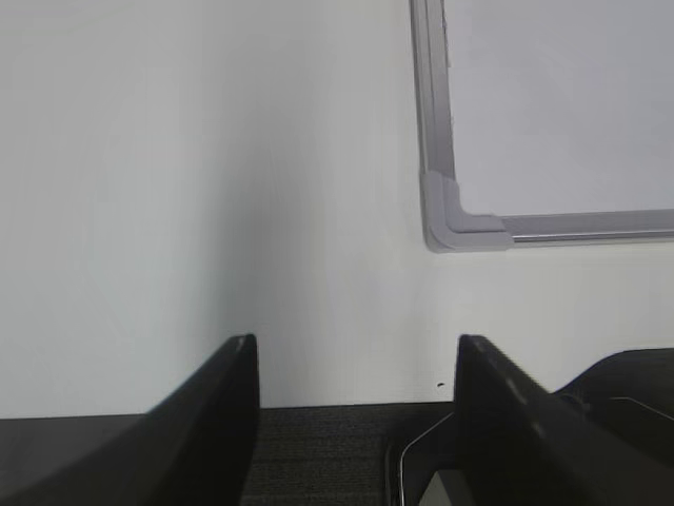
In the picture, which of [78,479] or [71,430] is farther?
[71,430]

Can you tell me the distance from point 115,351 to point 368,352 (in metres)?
0.151

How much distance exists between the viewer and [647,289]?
30.8 cm

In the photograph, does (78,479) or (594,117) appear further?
(594,117)

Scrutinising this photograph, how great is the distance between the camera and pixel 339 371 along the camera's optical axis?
30.5 centimetres

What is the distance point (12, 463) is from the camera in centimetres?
30.5

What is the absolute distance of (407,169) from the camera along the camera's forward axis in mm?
326

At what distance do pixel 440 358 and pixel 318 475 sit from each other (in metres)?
0.685

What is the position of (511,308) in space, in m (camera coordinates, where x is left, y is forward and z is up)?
(-0.103, 0.309, -0.043)

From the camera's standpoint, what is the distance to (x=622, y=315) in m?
0.305

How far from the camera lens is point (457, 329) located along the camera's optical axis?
0.307m

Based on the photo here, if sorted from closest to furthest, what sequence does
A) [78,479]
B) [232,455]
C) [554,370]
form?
[78,479]
[232,455]
[554,370]

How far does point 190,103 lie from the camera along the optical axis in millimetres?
341

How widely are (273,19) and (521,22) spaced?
163mm

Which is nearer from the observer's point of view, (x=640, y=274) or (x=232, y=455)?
(x=232, y=455)

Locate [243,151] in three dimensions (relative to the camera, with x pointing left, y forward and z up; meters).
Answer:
(0.060, 0.333, 0.054)

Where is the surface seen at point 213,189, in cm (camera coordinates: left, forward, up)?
(7.9, 32.9, 3.0)

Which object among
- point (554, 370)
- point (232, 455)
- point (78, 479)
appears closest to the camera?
point (78, 479)

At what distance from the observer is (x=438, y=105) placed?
1.083ft

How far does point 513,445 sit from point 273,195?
260 millimetres

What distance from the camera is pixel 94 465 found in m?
0.071

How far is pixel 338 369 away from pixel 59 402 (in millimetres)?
166

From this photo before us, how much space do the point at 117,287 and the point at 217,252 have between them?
64mm
